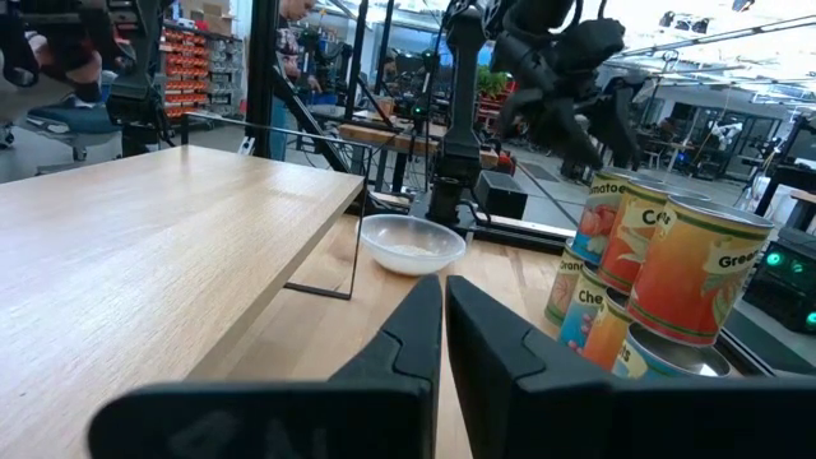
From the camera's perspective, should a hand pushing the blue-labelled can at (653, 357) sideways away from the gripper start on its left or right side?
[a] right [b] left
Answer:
[b] left
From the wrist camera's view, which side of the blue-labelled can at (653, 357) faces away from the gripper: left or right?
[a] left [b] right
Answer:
[b] right
